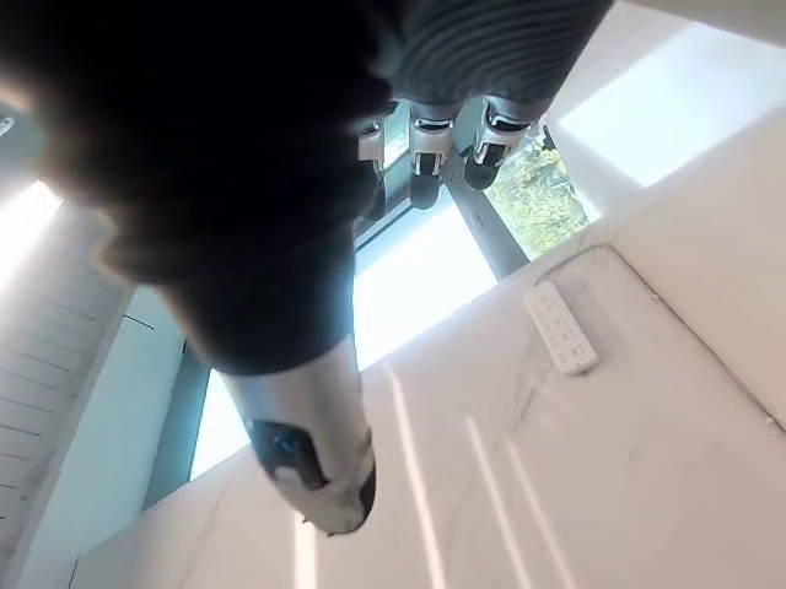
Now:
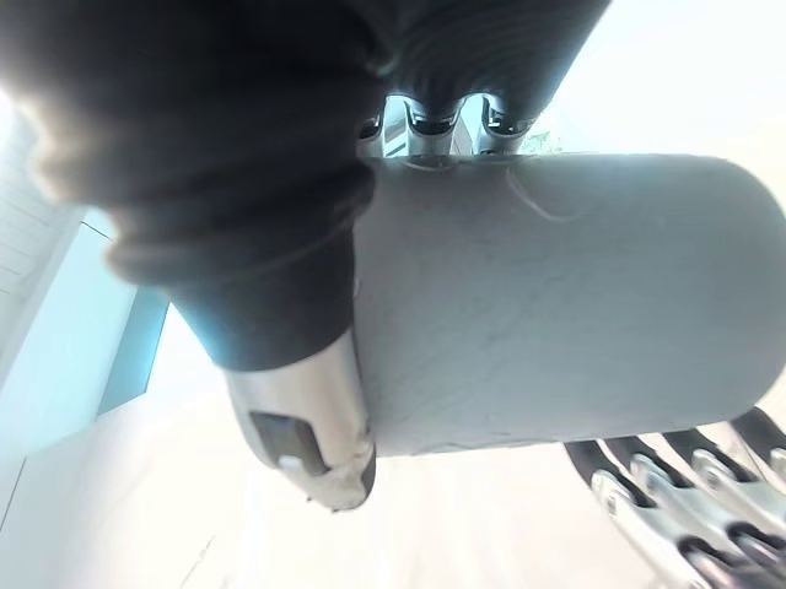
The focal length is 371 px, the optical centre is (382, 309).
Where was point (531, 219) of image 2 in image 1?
moved
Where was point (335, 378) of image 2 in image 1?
moved
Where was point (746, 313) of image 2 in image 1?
out of view
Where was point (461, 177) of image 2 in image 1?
moved
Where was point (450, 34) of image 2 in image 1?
on the gripper
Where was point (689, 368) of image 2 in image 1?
out of view
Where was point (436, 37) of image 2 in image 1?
on the gripper
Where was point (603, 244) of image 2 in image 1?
out of view
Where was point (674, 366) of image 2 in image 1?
out of view
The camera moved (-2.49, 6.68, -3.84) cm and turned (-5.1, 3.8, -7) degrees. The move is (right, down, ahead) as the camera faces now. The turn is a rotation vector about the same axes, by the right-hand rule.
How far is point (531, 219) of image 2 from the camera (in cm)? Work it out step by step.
Same point in image 1: it moved, so can't triangulate
Estimated depth ≈ 8.3 cm
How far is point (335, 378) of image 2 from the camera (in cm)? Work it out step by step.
Same point in image 1: it moved, so can't triangulate
Estimated depth ≈ 7.3 cm
